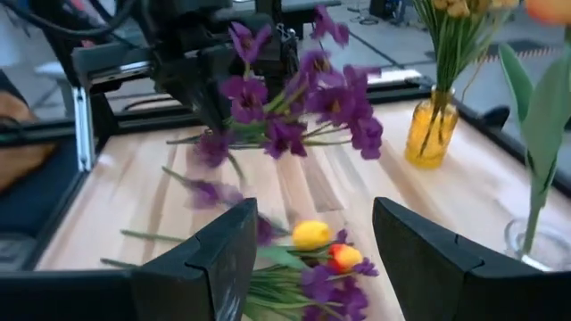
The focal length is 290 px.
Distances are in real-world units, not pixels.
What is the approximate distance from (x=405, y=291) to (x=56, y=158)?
1253mm

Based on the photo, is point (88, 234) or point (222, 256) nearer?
point (222, 256)

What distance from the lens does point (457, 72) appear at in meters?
0.399

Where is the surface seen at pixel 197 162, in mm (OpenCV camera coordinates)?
(-163, 1, 512)

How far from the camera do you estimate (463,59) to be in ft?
1.267

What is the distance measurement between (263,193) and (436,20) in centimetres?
33.0

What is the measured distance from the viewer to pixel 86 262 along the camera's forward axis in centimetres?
35.8

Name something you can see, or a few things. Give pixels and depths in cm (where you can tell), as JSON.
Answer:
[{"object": "orange-yellow tulip bud", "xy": [311, 234], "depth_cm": 35.1}, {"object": "purple heads", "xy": [331, 104]}]

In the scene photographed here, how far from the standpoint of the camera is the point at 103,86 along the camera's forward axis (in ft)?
0.777

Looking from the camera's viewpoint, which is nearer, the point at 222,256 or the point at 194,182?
the point at 222,256

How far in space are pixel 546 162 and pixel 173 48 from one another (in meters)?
0.277

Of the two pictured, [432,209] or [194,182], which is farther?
[194,182]

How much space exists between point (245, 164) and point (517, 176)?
0.442 m

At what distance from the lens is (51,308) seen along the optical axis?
36 millimetres

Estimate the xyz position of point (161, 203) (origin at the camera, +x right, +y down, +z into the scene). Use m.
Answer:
(-0.194, 0.063, 0.435)

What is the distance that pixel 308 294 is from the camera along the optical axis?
0.303m

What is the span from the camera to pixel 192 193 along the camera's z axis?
1.473 ft

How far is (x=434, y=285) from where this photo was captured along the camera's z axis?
6.8 cm
